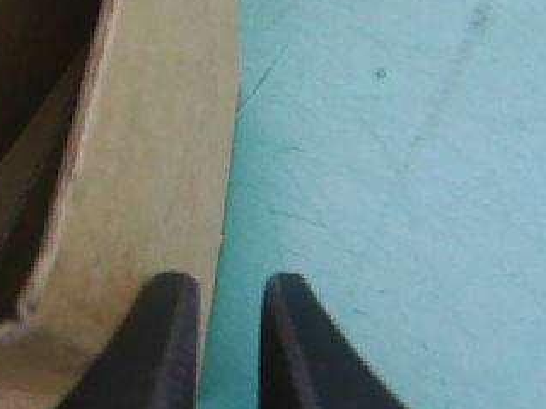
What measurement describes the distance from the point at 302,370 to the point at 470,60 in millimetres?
203

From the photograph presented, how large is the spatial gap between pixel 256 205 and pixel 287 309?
15.9 cm

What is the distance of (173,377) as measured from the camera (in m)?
0.093

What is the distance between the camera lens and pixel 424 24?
279 millimetres

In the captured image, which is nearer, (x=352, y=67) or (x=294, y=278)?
(x=294, y=278)

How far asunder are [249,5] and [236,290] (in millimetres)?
94

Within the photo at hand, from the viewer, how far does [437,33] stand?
0.278 m

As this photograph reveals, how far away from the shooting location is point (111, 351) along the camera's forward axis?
9.5cm

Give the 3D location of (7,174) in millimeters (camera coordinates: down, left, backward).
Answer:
(-9, 81, -255)

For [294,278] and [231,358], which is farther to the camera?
[231,358]

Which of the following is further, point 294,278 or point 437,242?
point 437,242

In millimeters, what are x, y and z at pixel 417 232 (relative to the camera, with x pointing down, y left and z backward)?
(8, -44, -265)

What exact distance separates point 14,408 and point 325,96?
0.135m

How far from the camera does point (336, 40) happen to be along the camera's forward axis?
27.7 cm

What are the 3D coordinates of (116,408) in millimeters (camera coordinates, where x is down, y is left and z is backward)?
(20, 15, -85)

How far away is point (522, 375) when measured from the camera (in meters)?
0.259

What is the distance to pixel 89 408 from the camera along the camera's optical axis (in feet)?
0.278

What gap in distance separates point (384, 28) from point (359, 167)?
49 mm

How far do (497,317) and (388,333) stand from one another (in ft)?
0.107

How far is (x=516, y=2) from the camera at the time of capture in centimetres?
28.0

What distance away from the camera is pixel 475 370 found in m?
0.259
